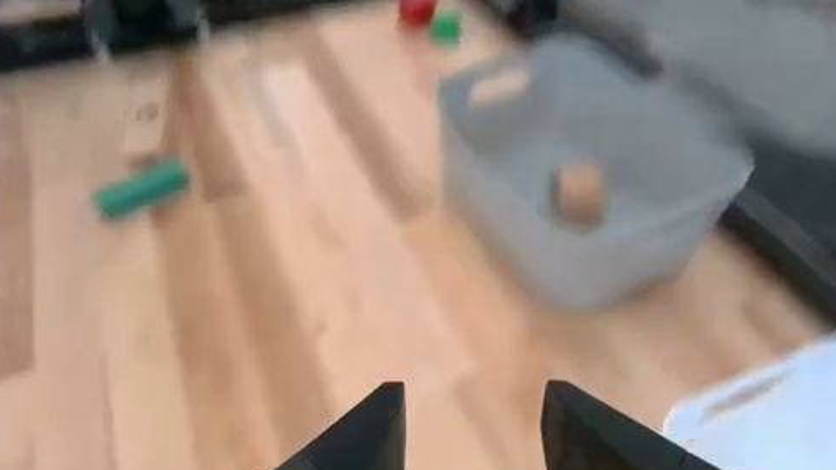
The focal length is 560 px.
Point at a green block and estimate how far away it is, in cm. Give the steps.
Position in the image: (160, 182)
Opposite edges: (99, 209), (186, 170)
Size in the image = sqrt((186 - 99)**2 + (209 - 170)**2) = 95 px
True size ~ 7.3 cm
Distance = focal length * true size / size in the image = 560 * 7.3 / 95 = 43.0 cm
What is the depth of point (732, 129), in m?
1.925
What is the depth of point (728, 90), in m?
2.075
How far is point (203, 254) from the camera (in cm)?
41.3
